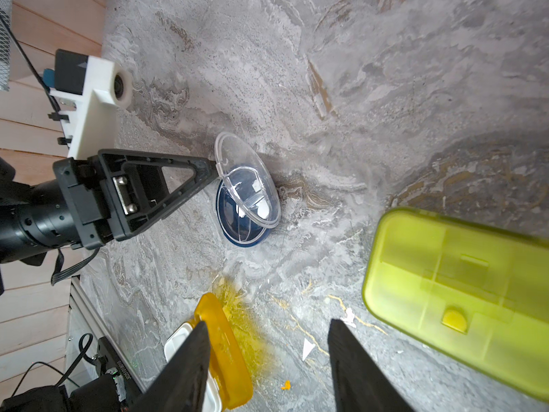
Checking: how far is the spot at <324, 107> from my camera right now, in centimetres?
19.0 centimetres, roughly.
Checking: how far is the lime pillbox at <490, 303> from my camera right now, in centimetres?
11.7 centimetres, roughly.
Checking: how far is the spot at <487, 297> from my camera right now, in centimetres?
11.8 centimetres, roughly.
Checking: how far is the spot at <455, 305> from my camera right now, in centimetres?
12.5 centimetres, roughly.
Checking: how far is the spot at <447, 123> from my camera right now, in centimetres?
14.4 centimetres, roughly.
